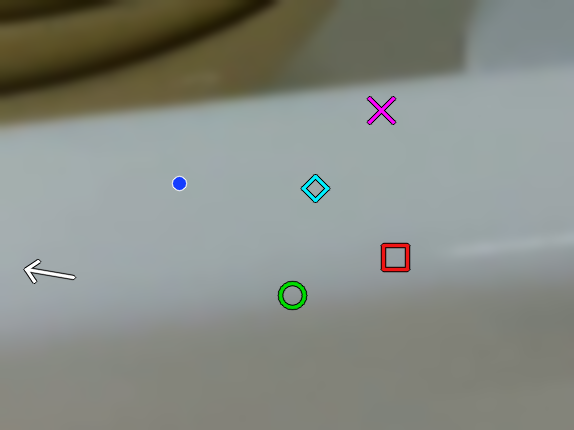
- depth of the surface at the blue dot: 13.3 cm
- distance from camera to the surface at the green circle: 12.7 cm
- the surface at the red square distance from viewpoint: 12.8 cm
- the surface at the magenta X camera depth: 13.8 cm
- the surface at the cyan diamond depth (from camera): 13.2 cm
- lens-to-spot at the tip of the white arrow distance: 12.8 cm
